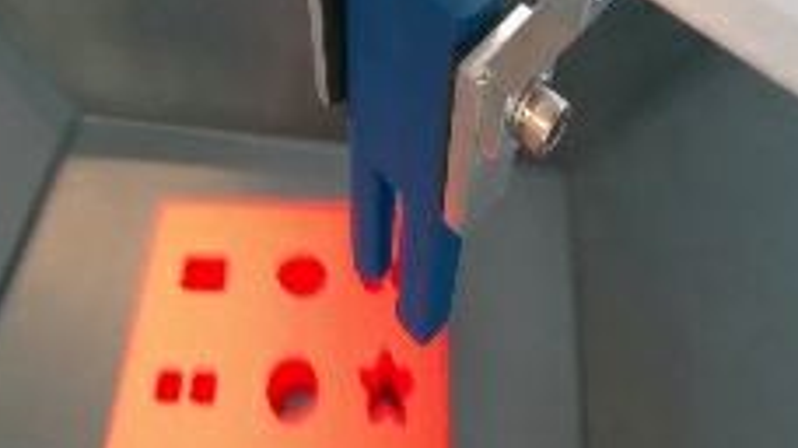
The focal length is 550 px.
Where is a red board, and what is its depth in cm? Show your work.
Position in the image: (278, 421)
Endpoints: (113, 409), (449, 428)
Size in the image = sqrt((449 - 113)^2 + (428 - 409)^2) = 337 px
Real size: about 23.0 cm
Distance from the camera = focal length * real size / size in the image = 550 * 23.0 / 337 = 37.5 cm
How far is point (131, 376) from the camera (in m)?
0.38
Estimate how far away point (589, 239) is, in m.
0.47
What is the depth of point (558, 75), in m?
0.47
